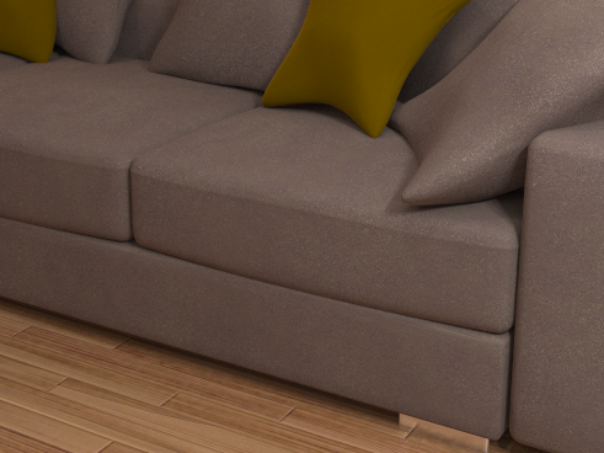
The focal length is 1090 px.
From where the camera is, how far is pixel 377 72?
2.82m

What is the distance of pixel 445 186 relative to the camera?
2301 millimetres

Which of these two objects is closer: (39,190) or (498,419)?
(498,419)

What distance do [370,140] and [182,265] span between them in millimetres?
572

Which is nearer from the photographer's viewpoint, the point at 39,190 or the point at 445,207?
the point at 445,207

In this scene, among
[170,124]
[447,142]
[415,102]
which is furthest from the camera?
[170,124]

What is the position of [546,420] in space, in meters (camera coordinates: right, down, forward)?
(0.52, 0.41, 2.39)

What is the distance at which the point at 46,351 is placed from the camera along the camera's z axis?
295 cm

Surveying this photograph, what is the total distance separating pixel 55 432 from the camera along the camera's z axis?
2584mm

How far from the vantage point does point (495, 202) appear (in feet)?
8.04

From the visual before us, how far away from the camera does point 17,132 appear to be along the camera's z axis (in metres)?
2.94

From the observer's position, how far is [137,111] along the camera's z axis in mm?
3080

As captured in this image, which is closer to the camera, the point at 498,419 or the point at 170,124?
the point at 498,419

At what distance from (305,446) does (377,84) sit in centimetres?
93

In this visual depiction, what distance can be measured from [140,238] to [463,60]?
0.93 m

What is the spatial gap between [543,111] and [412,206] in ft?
1.22

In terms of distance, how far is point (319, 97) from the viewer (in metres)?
3.01

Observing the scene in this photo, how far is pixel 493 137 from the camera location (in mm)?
2273

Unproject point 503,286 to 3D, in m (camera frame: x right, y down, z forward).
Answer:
(0.43, 0.12, 2.33)

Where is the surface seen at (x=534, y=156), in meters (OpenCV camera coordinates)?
(0.47, -0.14, 2.21)

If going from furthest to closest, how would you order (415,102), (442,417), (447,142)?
(415,102), (442,417), (447,142)

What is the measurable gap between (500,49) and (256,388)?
3.40 feet

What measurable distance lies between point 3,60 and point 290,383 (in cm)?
170
